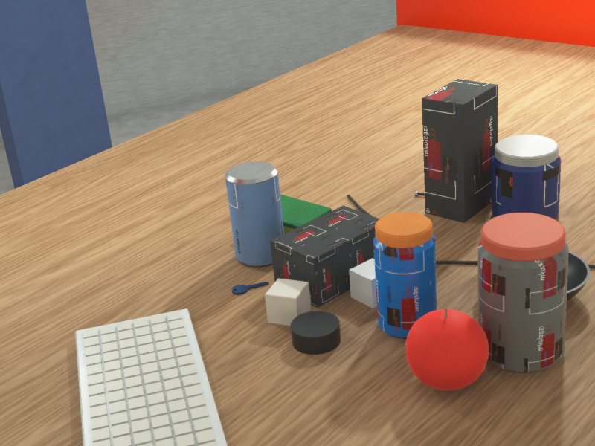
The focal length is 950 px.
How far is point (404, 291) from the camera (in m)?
1.000
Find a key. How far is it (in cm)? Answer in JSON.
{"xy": [245, 288], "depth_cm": 115.7}
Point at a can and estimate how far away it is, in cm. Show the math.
Position in the image: (254, 211)
Opposite edges: (250, 161), (261, 266)
Span in pixels = sqrt((261 - 250)^2 + (266 - 161)^2) = 106 px
Real span ≈ 13.3 cm
Distance from the camera = focal length * real span / span in pixels = 950 * 13.3 / 106 = 119.2 cm
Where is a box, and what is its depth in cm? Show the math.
Position in the image: (325, 252)
Opposite edges: (312, 220), (346, 291)
Span in pixels = sqrt((346 - 312)^2 + (291 - 220)^2) = 79 px
Real span ≈ 9.9 cm
Distance from the camera = focal length * real span / span in pixels = 950 * 9.9 / 79 = 119.1 cm
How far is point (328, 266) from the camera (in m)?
1.100
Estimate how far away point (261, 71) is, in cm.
478.7
